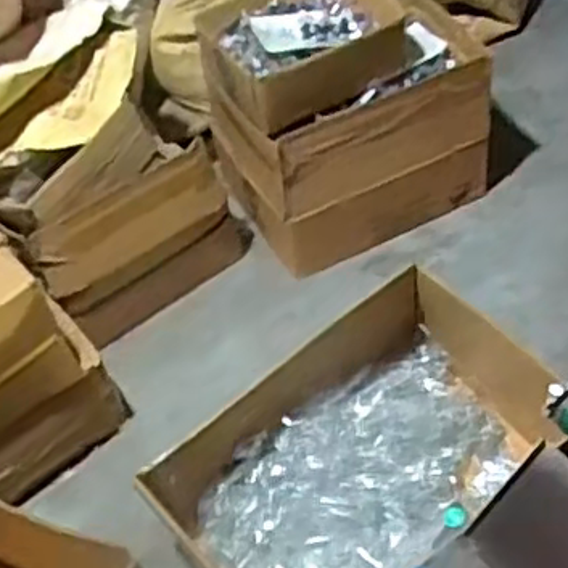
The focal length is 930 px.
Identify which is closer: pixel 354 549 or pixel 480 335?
pixel 354 549

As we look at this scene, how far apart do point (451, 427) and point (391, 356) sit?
0.154 m

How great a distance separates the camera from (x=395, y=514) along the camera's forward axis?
133.8 cm

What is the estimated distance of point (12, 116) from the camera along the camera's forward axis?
61.56 inches

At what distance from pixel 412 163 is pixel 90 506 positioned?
0.842 metres

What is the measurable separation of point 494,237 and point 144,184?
2.290 ft

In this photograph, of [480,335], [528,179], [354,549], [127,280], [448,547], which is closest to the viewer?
[448,547]

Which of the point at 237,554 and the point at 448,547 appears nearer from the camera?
the point at 448,547

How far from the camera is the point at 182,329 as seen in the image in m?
1.754

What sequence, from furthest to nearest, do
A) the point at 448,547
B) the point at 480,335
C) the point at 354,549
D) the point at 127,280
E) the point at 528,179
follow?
the point at 528,179 > the point at 127,280 > the point at 480,335 > the point at 354,549 > the point at 448,547

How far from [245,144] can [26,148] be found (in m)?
0.371

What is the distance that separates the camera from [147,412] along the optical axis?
1660mm

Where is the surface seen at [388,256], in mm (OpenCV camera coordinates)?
(202, -53, 1803)

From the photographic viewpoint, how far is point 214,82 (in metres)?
1.698

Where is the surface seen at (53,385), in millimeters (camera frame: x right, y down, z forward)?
(-356, 158, 1464)

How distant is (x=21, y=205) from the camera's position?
1524 millimetres

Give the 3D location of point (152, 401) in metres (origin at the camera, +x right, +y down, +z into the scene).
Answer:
(-0.236, 0.211, 1.677)

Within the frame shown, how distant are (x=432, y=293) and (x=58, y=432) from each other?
632 millimetres

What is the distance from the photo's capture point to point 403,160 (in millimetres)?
1744

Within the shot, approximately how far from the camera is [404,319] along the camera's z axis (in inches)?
58.03

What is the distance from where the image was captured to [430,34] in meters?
1.725

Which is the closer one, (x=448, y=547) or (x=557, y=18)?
(x=448, y=547)

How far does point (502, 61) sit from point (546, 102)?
155 mm
